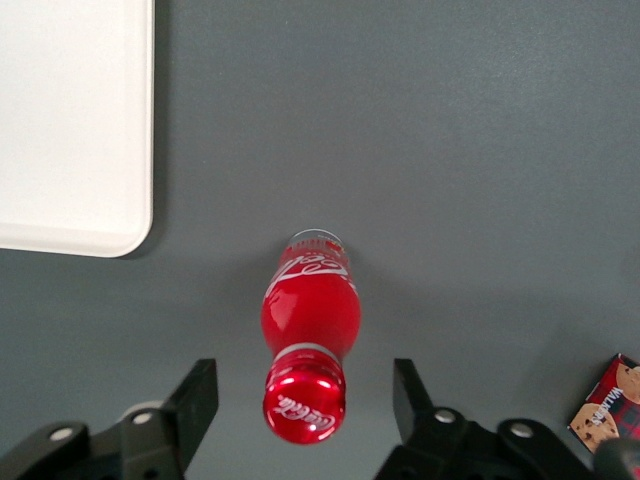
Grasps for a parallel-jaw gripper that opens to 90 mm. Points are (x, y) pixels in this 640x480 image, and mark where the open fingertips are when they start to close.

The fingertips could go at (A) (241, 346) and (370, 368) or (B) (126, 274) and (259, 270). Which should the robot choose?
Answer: A

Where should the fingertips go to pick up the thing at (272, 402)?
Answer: [[241, 345], [367, 343]]

